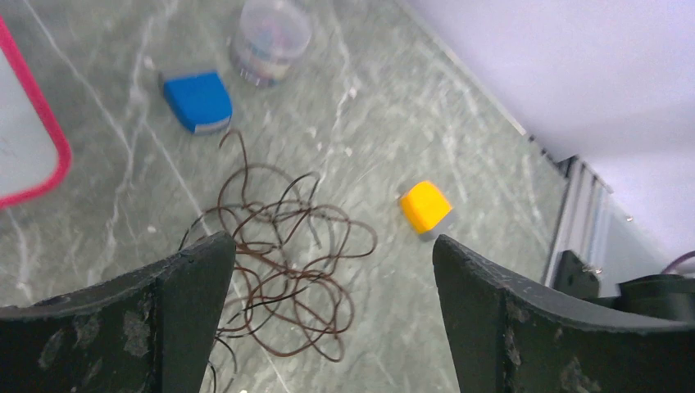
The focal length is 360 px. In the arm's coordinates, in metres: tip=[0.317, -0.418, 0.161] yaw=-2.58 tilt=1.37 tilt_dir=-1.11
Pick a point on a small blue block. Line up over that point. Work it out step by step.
Small blue block: pixel (196, 96)
Where the gripper would land: (252, 296)
Gap right in the picture ~ -0.070 m
Gap up in the picture ~ 0.142 m
Picture right, in the arm's axes = (cos(yaw), sin(yaw)) = (cos(-2.58), sin(-2.58)) = (-0.846, -0.533)
Picture up, in the arm's axes = (-sin(yaw), cos(yaw)) = (0.533, -0.846)
Move = gap right * picture right + gap up * picture up = -0.070 * (-0.846, -0.533) + 0.142 * (0.533, -0.846) = (0.135, -0.083) m
Goal = tip + move = (0.317, -0.418) + (0.135, -0.083) = (0.452, -0.501) m
Length of the move = sqrt(0.135**2 + (-0.083)**2) = 0.158 m
Already lined up (within 0.02 m)? 0.158 >= 0.02, so no
